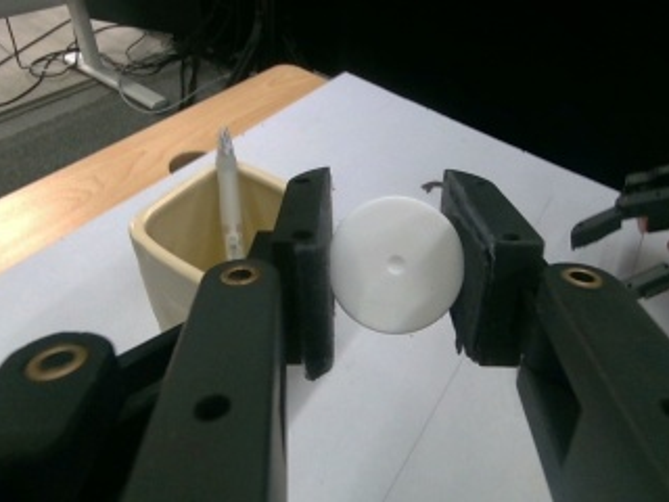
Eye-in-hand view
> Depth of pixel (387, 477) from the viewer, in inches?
About 10.2 inches from the camera.
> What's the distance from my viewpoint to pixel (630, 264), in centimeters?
About 40.1 centimeters from the camera.
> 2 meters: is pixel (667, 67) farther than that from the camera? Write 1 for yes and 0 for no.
0
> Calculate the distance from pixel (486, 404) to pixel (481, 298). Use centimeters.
Just about 23.8 centimeters.
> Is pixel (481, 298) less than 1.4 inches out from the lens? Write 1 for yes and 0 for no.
0
